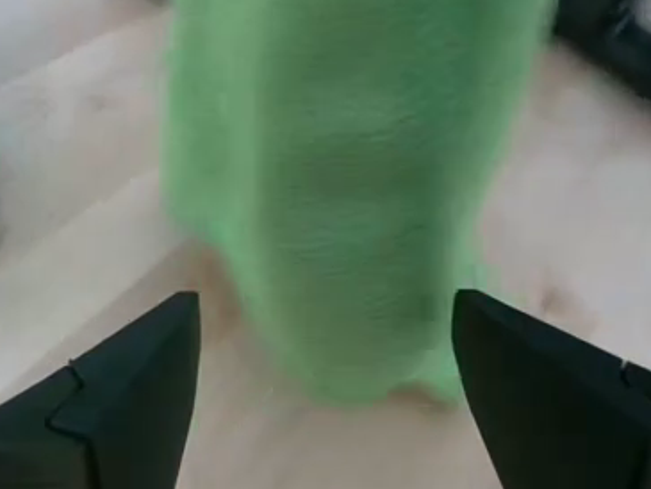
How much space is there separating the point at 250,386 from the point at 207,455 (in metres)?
0.035

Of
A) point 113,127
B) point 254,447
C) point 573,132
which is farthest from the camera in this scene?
point 573,132

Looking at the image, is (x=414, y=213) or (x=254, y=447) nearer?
(x=414, y=213)

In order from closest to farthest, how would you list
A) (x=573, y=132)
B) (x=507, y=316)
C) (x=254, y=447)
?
(x=507, y=316)
(x=254, y=447)
(x=573, y=132)

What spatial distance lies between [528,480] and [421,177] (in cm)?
6.0

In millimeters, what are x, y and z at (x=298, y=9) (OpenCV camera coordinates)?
(-5, -42, 102)

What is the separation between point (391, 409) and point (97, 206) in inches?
6.90

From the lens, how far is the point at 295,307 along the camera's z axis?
0.141 meters

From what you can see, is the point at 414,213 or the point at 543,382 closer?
the point at 543,382

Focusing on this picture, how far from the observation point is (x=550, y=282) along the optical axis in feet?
1.123

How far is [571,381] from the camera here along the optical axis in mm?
74

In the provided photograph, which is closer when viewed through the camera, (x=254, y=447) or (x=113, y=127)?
(x=254, y=447)

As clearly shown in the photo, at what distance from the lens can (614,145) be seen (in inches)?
16.59

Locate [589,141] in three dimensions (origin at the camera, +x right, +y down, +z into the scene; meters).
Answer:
(0.183, -0.072, 0.417)

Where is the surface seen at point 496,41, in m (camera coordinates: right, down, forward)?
(0.031, -0.037, 0.107)

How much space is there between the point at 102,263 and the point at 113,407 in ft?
0.731

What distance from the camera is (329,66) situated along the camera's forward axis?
0.353 feet

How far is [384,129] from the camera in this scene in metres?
0.115

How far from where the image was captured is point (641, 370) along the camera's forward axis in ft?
0.254

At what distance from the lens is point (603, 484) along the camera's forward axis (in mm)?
70

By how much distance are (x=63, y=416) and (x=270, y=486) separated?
200 millimetres

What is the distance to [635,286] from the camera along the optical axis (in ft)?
1.179

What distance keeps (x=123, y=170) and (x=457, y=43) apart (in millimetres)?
235
